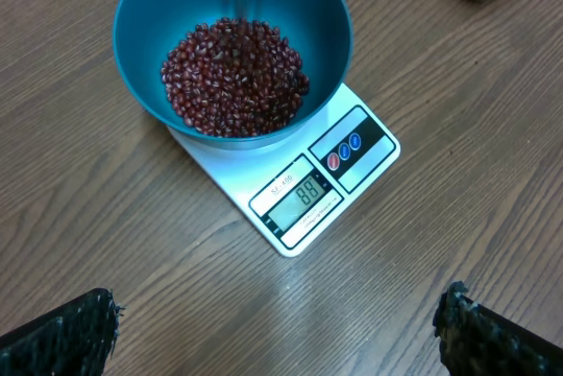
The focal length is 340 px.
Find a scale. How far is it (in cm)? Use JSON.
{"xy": [301, 193], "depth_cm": 29.7}
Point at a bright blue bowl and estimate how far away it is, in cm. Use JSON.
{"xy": [335, 47], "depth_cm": 26.2}
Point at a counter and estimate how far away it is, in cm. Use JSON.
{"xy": [104, 240], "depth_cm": 29.4}
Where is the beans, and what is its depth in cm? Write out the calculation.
Position in the image: (234, 77)
Opposite edges: (169, 100), (299, 57)
Size in the image = sqrt((299 - 169)**2 + (100 - 57)**2) = 137 px
Real size ~ 11.9 cm
Depth = focal length * real size / size in the image = 340 * 11.9 / 137 = 29.5 cm
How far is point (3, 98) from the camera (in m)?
0.319
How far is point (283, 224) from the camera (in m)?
0.290
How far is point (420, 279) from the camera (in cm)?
30.4
